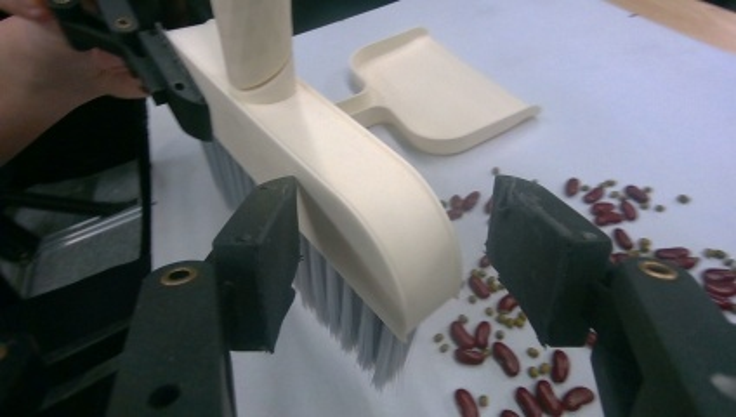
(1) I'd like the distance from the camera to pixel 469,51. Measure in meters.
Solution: 0.382 m
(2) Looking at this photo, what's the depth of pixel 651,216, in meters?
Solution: 0.232 m
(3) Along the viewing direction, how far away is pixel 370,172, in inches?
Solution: 3.5 in
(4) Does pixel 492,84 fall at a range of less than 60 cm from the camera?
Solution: yep
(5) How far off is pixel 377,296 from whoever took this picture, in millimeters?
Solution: 91 mm
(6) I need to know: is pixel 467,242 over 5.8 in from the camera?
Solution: yep
